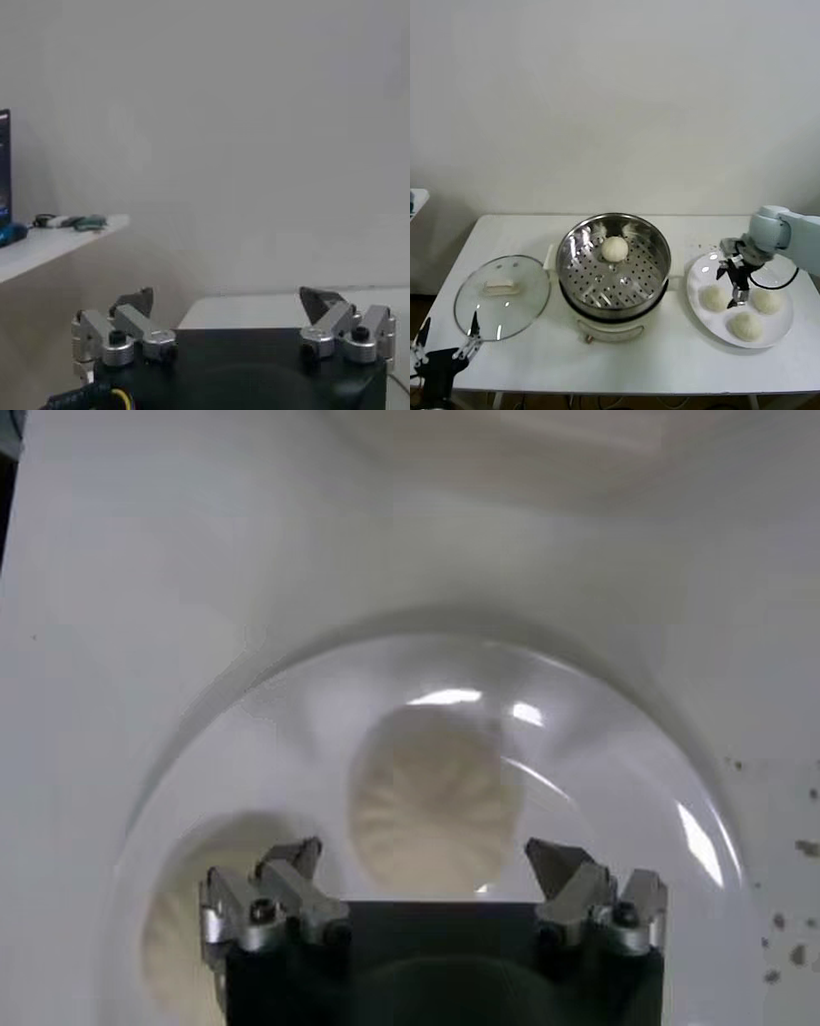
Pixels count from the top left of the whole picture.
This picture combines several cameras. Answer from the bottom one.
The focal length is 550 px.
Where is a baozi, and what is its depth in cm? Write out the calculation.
Location: (436, 804)
Edge pixels: (350, 799), (519, 799)
Size in pixels = 519 - 350 = 169 px
Physical size ≈ 8.9 cm
Depth = focal length * physical size / size in pixels = 550 * 8.9 / 169 = 29.0 cm
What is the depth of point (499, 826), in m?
0.288
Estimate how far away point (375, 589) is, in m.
0.295
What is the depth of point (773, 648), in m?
0.302
